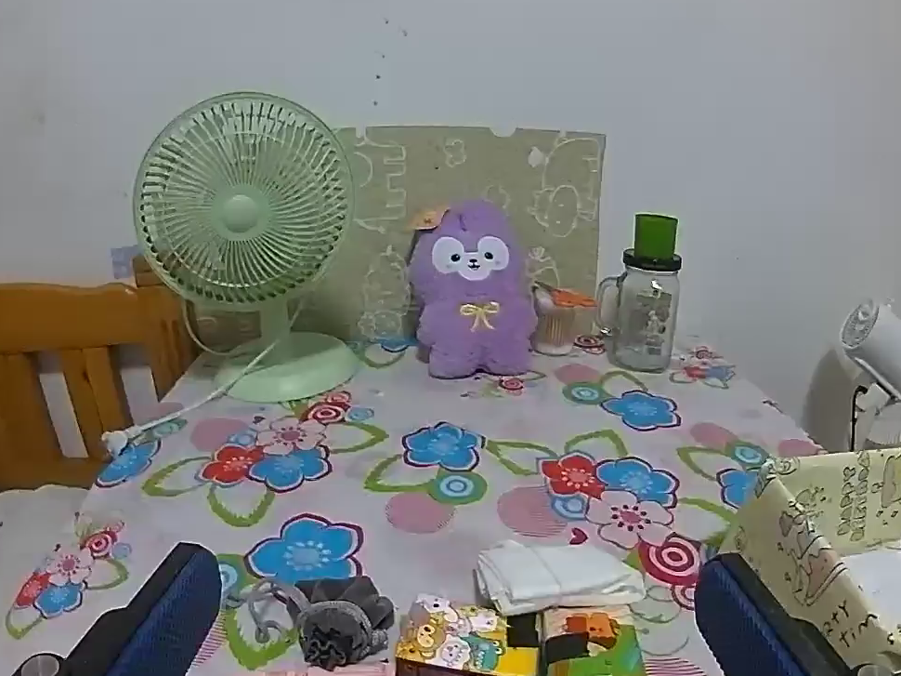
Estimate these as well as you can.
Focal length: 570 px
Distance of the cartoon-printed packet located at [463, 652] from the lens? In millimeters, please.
276mm
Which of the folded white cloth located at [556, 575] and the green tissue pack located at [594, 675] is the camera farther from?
The folded white cloth
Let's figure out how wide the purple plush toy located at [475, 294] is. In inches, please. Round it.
5in
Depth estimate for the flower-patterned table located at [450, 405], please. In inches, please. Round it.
23in
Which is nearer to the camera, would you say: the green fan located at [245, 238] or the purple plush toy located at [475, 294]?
The green fan
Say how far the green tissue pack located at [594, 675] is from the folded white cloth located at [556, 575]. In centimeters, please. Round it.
7cm
